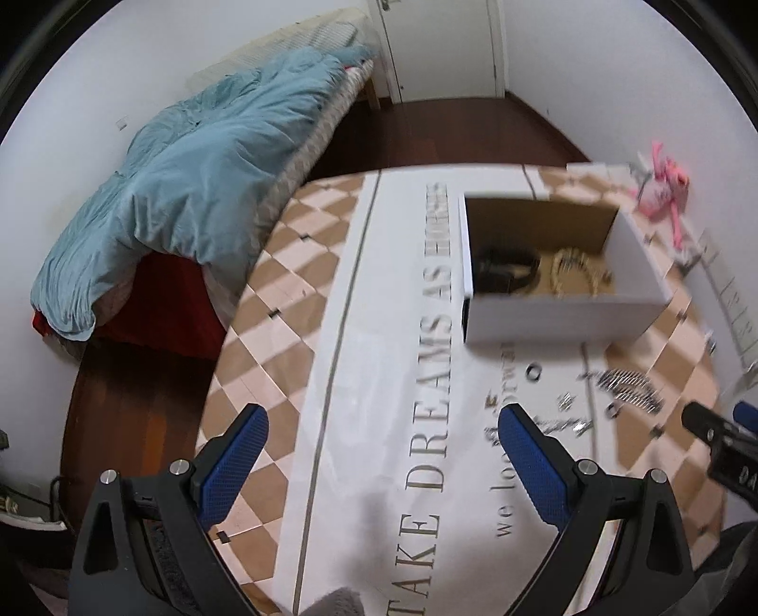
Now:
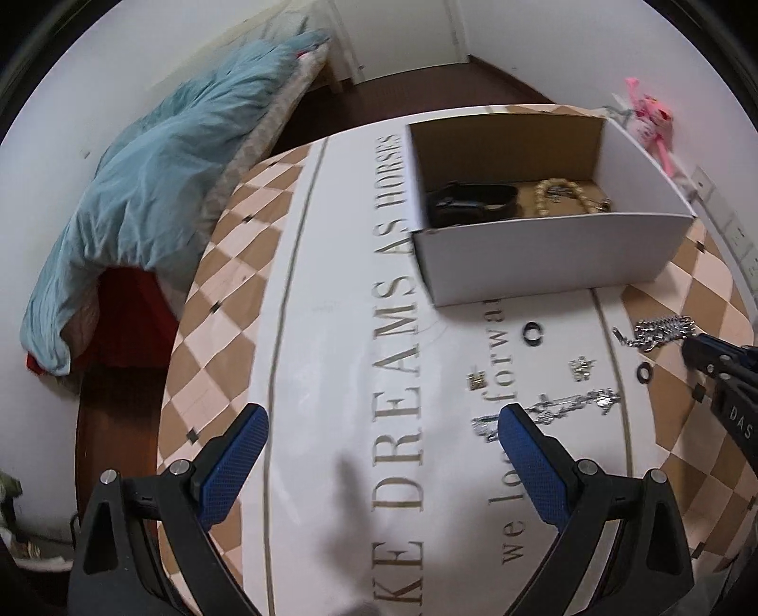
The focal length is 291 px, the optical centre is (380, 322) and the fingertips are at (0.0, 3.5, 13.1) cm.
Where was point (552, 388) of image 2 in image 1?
[543, 412]
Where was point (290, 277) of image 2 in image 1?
[348, 301]
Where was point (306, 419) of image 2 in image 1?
[358, 416]
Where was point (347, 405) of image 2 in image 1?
[392, 409]
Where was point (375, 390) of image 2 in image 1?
[416, 399]
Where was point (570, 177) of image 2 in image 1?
[583, 248]
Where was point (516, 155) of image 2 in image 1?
[544, 230]
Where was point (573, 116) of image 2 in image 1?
[594, 205]
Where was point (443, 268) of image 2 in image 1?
[481, 323]
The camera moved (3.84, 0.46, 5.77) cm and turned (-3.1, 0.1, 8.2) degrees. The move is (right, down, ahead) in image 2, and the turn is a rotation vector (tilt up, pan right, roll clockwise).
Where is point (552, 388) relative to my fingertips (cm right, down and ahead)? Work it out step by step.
Same point in image 1: (543, 412)
Lens distortion: too large to triangulate
Depth ≈ 14.1 cm
Right of the camera ≈ 9.7 cm
Down from the camera ≈ 3.8 cm
From the fingertips = (right, down, depth) - fingertips = (9.7, 3.8, 14.1) - (0.0, 3.5, 13.1) = (9.7, 0.3, 1.0) cm
Would closing now pinch that exact spot? no
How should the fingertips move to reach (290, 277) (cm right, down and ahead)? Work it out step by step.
Same point in image 1: (348, 301)
Lens distortion: too large to triangulate
Depth ≈ 23.2 cm
Right of the camera ≈ -7.6 cm
Down from the camera ≈ -3.7 cm
From the fingertips = (right, down, depth) - fingertips = (-7.6, -3.7, 23.2) - (0.0, 3.5, 13.1) = (-7.6, -7.2, 10.1) cm
Would closing now pinch that exact spot? no
